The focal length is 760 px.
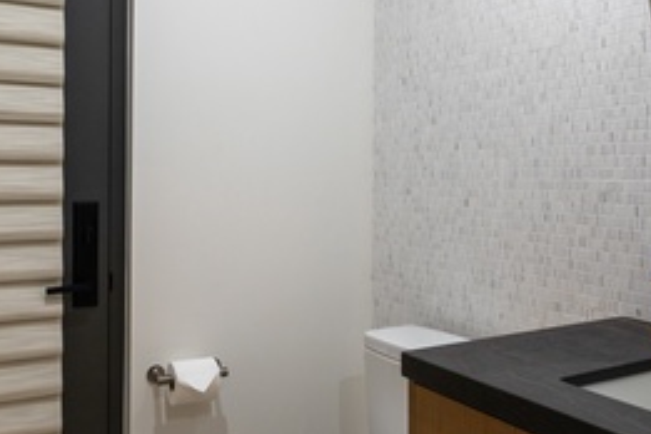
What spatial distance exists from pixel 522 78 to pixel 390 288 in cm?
81

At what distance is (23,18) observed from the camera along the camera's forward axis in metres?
1.90

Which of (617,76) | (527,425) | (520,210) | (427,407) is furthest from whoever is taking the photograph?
(520,210)

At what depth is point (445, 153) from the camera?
1916mm

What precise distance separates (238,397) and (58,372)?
1.51 feet

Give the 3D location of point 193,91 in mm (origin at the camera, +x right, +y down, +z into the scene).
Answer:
(-338, -334, 2048)

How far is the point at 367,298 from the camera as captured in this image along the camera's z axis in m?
2.31

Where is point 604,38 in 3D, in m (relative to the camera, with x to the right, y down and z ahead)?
(0.55, -0.35, 1.41)

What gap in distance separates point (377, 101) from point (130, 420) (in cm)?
110

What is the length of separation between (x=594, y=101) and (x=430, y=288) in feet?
2.46

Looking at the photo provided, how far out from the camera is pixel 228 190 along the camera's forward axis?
211 centimetres

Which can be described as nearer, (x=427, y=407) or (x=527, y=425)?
(x=527, y=425)

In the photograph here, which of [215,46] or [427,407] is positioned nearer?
[427,407]

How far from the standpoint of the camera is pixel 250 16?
6.90 feet

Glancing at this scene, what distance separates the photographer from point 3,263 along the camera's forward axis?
1.92 meters

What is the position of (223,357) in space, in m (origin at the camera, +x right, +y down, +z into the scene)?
(-0.27, 0.38, 2.13)

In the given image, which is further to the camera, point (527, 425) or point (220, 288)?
point (220, 288)

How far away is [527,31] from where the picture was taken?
63.5 inches

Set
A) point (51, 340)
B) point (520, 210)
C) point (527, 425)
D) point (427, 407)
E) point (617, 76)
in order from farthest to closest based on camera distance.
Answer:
point (51, 340) → point (520, 210) → point (617, 76) → point (427, 407) → point (527, 425)

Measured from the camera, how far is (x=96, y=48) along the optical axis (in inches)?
79.1

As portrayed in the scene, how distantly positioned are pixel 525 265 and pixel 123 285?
1.04 meters

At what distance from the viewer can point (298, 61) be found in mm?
2167

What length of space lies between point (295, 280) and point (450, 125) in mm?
655
